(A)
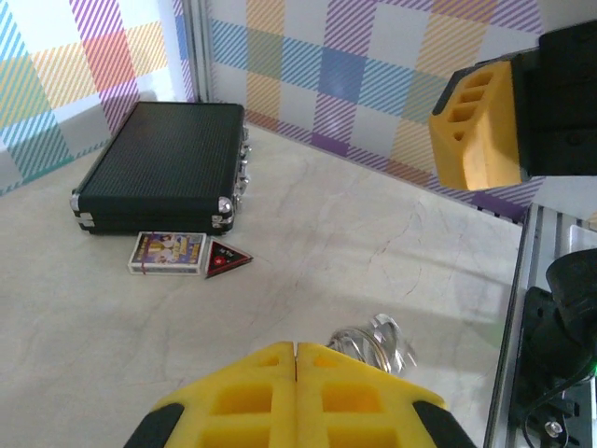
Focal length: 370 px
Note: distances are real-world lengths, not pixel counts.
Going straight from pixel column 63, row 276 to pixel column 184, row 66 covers 56.1cm.
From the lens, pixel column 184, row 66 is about 82.0cm away.
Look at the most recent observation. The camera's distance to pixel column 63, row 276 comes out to 45.1cm.
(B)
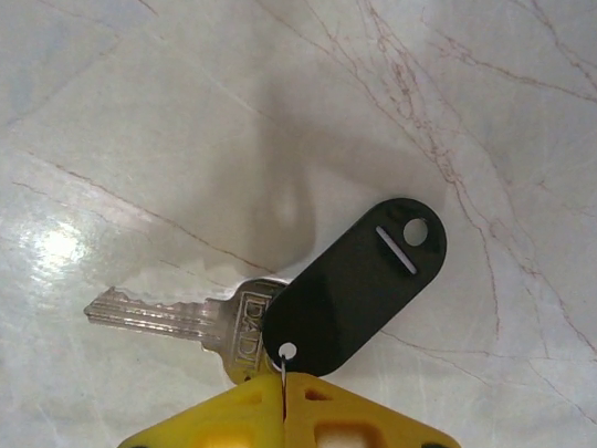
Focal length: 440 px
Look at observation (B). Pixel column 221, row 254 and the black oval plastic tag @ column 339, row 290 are 2.9cm apart.
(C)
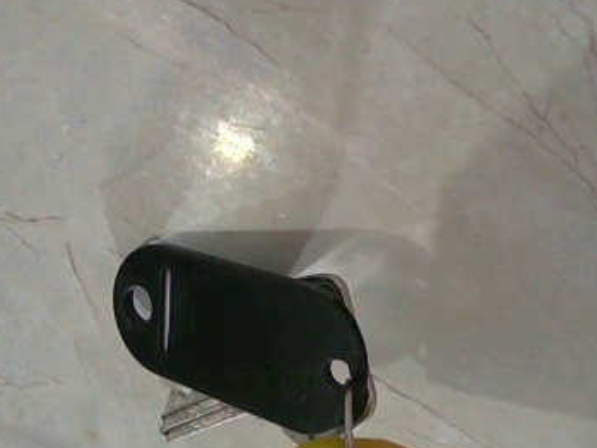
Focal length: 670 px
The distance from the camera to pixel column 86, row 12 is 9.7cm.
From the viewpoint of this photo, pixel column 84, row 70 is 10.1cm away.
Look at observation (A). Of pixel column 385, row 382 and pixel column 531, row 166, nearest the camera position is pixel column 385, row 382.
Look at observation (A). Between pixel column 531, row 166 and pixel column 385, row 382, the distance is 16.3cm.
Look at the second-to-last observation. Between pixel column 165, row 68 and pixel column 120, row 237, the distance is 3.8cm.
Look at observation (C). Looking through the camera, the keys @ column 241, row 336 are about 10.2cm away.
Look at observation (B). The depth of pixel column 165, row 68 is 8.6cm.
